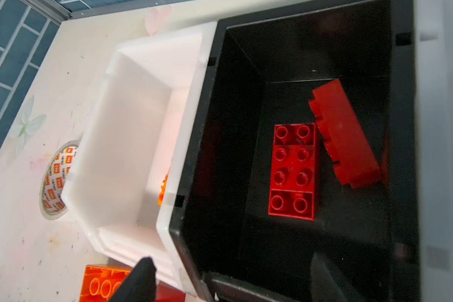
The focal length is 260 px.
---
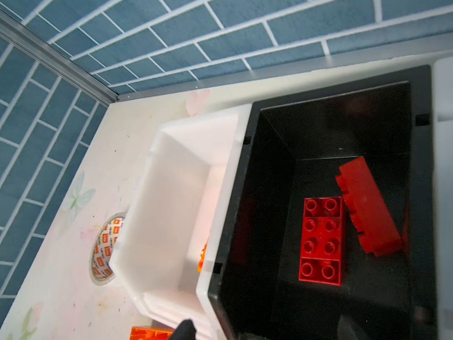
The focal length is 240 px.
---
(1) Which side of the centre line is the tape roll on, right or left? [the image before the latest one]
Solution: left
